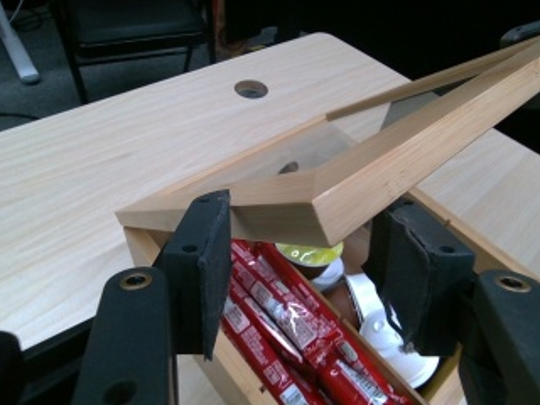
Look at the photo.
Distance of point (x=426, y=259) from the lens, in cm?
roughly 7 centimetres
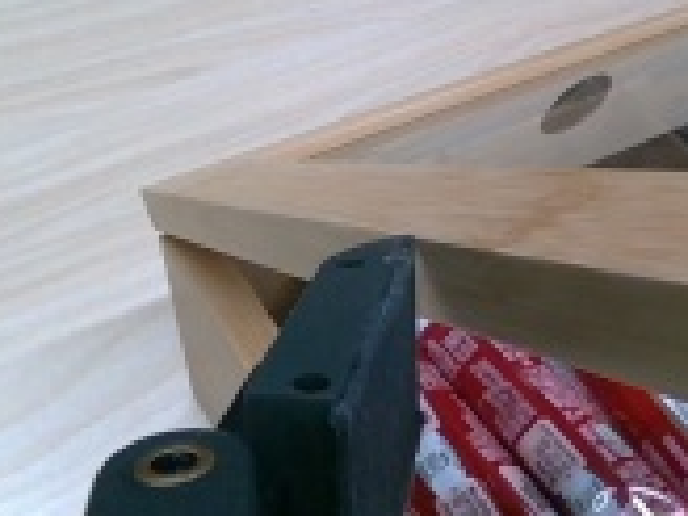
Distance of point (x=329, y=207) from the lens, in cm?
roughly 17 centimetres
